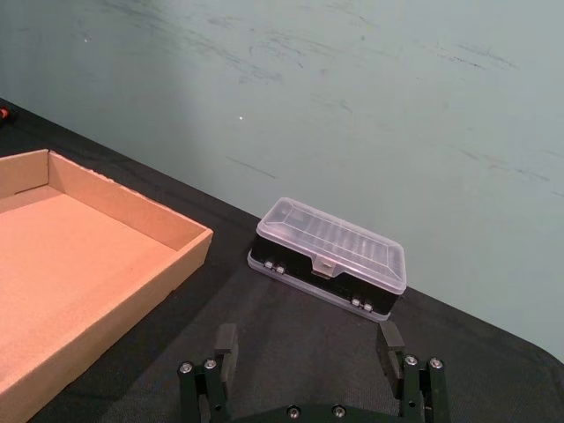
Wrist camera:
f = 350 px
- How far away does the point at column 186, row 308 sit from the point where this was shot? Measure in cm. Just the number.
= 30.9
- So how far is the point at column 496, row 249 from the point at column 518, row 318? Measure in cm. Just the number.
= 15.5
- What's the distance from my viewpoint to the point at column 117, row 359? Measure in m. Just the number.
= 0.245
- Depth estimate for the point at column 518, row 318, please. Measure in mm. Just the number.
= 657
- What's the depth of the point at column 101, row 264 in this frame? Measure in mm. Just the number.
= 321
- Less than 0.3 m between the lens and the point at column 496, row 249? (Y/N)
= N
